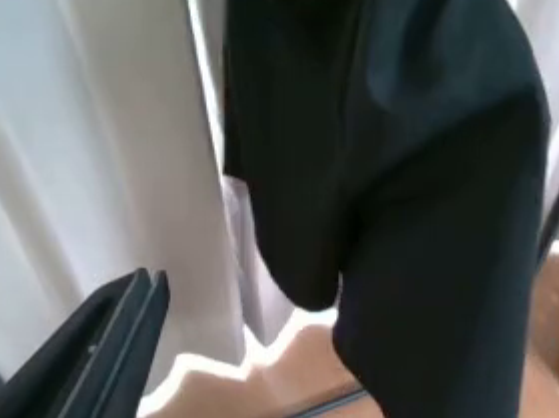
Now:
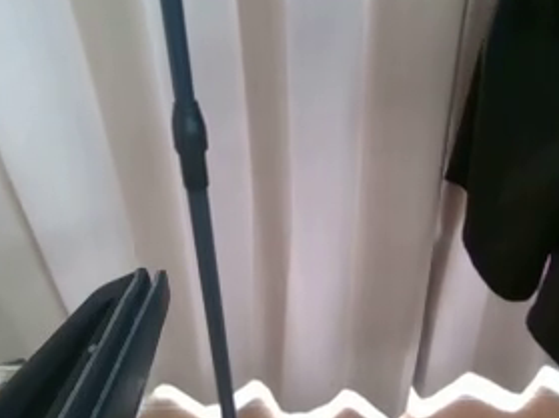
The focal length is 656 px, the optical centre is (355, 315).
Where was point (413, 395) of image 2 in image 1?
[251, 339]
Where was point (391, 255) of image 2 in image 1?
[184, 234]
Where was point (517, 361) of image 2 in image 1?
hidden
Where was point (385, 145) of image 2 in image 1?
[138, 134]
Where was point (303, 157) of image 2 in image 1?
[48, 172]
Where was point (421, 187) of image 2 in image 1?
[193, 165]
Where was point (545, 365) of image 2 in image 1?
hidden
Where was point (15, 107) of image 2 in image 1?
out of view
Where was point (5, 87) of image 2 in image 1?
out of view
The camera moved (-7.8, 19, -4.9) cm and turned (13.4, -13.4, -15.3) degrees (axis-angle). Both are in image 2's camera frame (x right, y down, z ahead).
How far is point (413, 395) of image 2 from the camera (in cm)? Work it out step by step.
Same point in image 1: (251, 339)
Lens distortion: small
Corrected for the turn = (251, 339) rotated by (-13.4, 13.4, 15.3) degrees = (380, 486)
Parallax in y = 486 - 395 = 91 px
Pixels from centre = 486 - 315 = 171 px
Depth = (focal length * move down - pixels from centre * move ahead) / parallax = (656 * 19 - 171 * (-4.9)) / 91 = (12464 - (-837.9)) / 91 = 13301.9 / 91 = 146.2 cm
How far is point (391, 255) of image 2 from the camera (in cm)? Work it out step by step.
Same point in image 1: (184, 234)
Lens distortion: small
Corrected for the turn = (184, 234) rotated by (-13.4, 13.4, 15.3) degrees = (347, 366)
Parallax in y = 366 - 255 = 111 px
Pixels from centre = 366 - 315 = 51 px
Depth = (focal length * move down - pixels from centre * move ahead) / parallax = (656 * 19 - 51 * (-4.9)) / 111 = (12464 - (-249.9)) / 111 = 12713.9 / 111 = 114.5 cm
